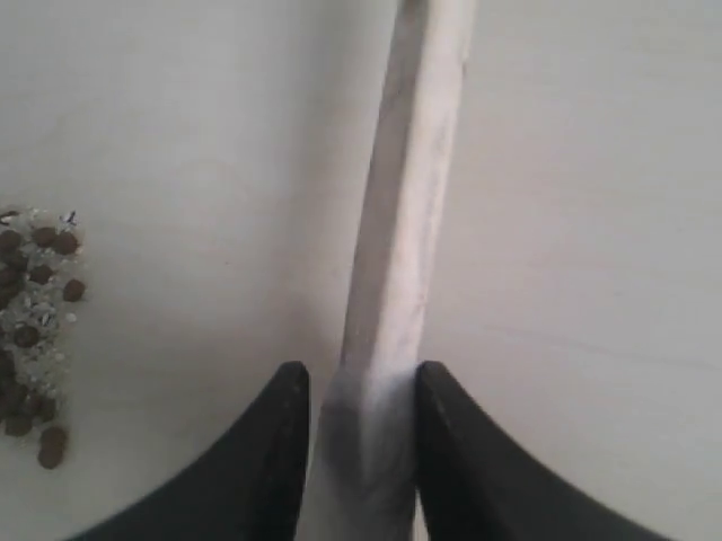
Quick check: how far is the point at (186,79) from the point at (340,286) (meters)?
0.089
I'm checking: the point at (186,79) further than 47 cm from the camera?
Nope
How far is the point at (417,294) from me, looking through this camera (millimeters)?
109
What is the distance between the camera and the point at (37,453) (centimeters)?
19.9
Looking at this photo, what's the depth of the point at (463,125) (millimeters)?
154
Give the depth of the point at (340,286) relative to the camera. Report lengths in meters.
0.164
